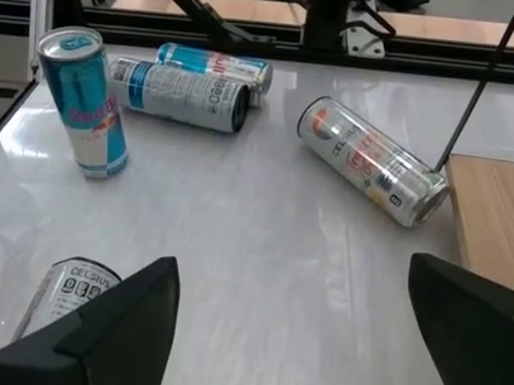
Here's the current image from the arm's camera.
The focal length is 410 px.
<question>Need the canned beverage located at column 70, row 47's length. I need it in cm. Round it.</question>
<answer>14 cm</answer>
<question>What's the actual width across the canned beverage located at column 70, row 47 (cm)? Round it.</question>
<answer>5 cm</answer>
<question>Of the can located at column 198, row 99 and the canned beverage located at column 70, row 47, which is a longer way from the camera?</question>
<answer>the can</answer>
